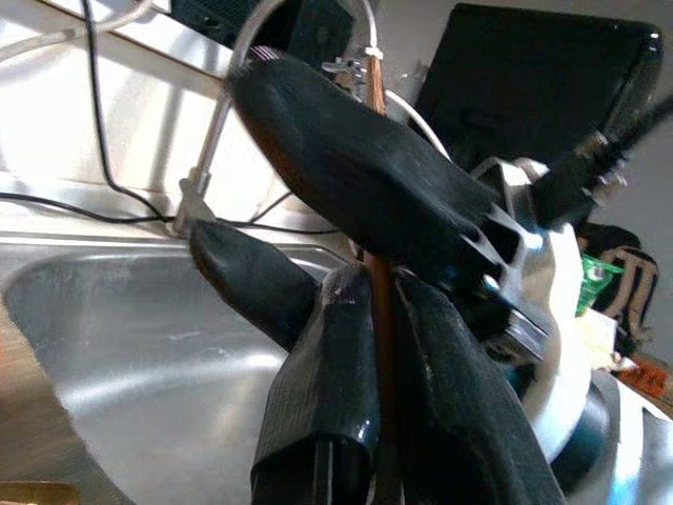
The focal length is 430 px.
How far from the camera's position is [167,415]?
0.504 meters

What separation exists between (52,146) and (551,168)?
0.493 m

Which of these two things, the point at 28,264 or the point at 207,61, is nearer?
the point at 28,264

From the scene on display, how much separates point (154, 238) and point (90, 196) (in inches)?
3.32

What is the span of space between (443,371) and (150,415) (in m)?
0.518

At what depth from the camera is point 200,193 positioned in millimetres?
532

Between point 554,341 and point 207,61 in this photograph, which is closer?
point 554,341

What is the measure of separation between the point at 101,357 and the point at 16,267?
6.36 inches

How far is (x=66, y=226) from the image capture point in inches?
17.59

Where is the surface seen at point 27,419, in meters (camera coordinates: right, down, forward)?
(-0.151, 0.081, 0.204)

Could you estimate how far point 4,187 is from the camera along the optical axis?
42.6cm

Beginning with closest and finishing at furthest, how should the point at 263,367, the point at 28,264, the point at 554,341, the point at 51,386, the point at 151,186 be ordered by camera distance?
the point at 554,341 → the point at 51,386 → the point at 28,264 → the point at 151,186 → the point at 263,367

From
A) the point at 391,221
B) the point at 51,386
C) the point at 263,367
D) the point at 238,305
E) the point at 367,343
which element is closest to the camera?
the point at 367,343

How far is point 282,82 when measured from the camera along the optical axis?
8.3cm

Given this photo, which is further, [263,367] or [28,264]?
[263,367]

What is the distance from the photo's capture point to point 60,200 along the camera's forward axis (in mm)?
464

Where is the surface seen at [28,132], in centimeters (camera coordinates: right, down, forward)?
(-31.5, -12.1, 42.6)

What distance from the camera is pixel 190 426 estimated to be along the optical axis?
0.506 metres

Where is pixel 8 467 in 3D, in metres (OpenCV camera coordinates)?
(-0.141, 0.091, 0.180)

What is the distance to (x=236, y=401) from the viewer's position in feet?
1.907

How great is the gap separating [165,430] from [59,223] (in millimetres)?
255

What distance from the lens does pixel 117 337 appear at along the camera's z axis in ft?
1.565

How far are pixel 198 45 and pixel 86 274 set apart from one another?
0.922 ft
